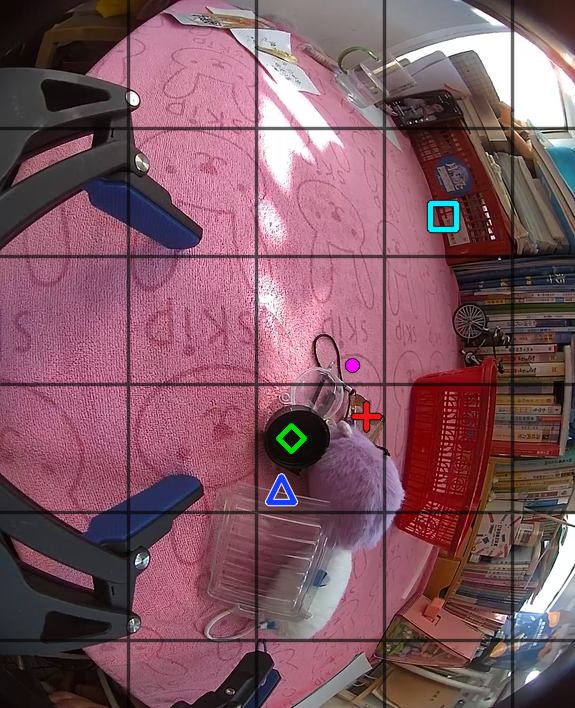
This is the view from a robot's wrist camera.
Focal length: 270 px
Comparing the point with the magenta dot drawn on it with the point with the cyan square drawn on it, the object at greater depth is the point with the cyan square drawn on it.
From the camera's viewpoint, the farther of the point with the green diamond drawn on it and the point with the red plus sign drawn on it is the point with the red plus sign drawn on it.
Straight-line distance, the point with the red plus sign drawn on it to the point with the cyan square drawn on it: 45cm.
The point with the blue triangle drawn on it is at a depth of 14cm.
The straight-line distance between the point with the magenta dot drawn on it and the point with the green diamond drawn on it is 8cm.
